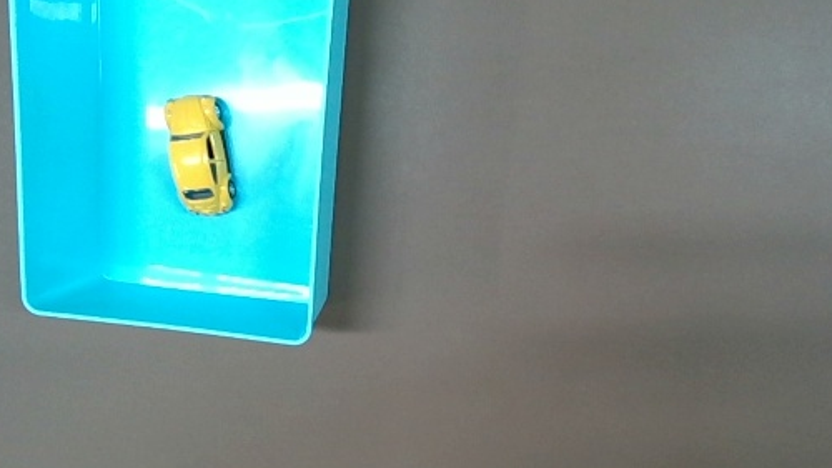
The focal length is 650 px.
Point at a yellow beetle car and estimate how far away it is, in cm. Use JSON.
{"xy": [195, 117], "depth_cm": 56.0}
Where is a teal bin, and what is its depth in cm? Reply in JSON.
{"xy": [147, 4], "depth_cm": 56.6}
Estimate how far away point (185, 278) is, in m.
0.62
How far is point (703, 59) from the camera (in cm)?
56.9
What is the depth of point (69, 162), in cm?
55.7
